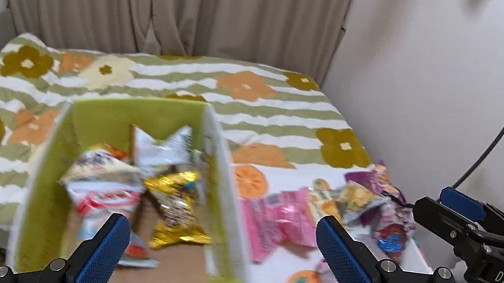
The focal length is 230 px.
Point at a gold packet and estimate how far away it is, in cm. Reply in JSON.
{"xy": [174, 191], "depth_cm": 33.0}
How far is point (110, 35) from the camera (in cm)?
116.7
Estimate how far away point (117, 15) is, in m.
1.07
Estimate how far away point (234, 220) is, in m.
0.26
